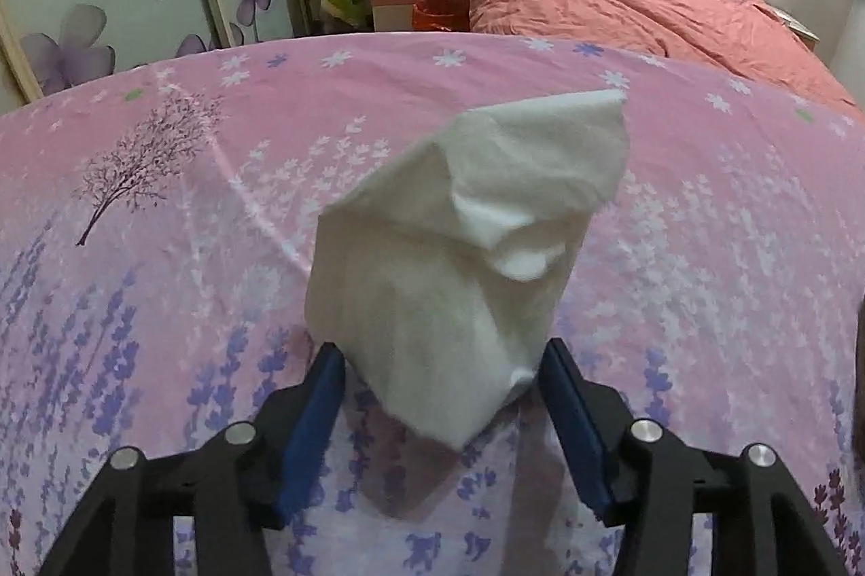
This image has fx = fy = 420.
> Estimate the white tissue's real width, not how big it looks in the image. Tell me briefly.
Roughly 5.9 cm.
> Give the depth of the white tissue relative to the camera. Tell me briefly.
Roughly 9.4 cm.
